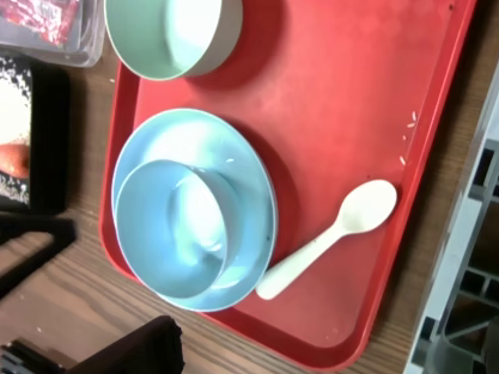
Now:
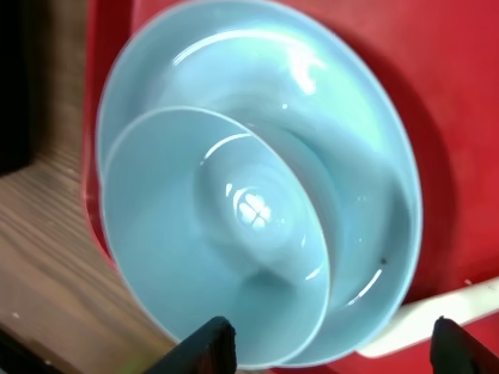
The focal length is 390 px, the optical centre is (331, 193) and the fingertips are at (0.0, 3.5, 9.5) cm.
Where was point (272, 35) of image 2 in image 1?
[201, 125]
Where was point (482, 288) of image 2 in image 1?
[311, 243]
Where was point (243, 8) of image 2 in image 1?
[185, 113]
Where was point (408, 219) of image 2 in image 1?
[272, 212]
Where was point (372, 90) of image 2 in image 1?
[248, 149]
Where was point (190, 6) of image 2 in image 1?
[160, 114]
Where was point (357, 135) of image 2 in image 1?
[248, 172]
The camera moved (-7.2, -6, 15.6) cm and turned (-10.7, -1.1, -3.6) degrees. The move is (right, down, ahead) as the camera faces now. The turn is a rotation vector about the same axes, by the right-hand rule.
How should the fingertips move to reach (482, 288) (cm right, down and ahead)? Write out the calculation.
Same point in image 1: (311, 243)
Lens distortion: small
Corrected for the turn = (311, 243) rotated by (10.7, 1.1, 3.6) degrees = (318, 169)
Disparity in x = 318 − 482 = -164 px
Pixels from centre = 318 − 331 = -13 px
Depth = (focal length × move right − pixels from centre × move ahead) / disparity = (390 × (-7.2) − (-13) × 15.6) / (-164) = (-2808 − (-202.8)) / (-164) = -2605.2 / (-164) = 15.9 cm
Right of the camera = (x − centre x) × depth / focal length = (482 − 331) × 15.9 / 390 = 6.2 cm
Down from the camera = (y − centre y) × depth / focal length = (288 − 193) × 15.9 / 390 = 3.9 cm
From the fingertips = (right, down, depth) − fingertips = (6.2, 3.9, 15.9) − (0.0, 3.5, 9.5) = (6.2, 0.4, 6.4) cm
Is that point where the fingertips would close? no
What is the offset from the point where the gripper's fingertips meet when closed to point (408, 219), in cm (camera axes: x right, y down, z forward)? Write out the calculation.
Same point in image 1: (272, 212)
Lens distortion: small
Corrected for the turn = (272, 212) rotated by (10.7, 1.1, 3.6) degrees = (280, 135)
Disparity in x = 280 − 408 = -128 px
Pixels from centre = 280 − 331 = -51 px
Depth = (focal length × move right − pixels from centre × move ahead) / disparity = (390 × (-7.2) − (-51) × 15.6) / (-128) = (-2808 − (-795.6)) / (-128) = -2012.4 / (-128) = 15.7 cm
Right of the camera = (x − centre x) × depth / focal length = (408 − 331) × 15.7 / 390 = 3.1 cm
Down from the camera = (y − centre y) × depth / focal length = (219 − 193) × 15.7 / 390 = 1.0 cm
From the fingertips = (right, down, depth) − fingertips = (3.1, 1.0, 15.7) − (0.0, 3.5, 9.5) = (3.1, -2.5, 6.2) cm
Is that point where the fingertips would close? no
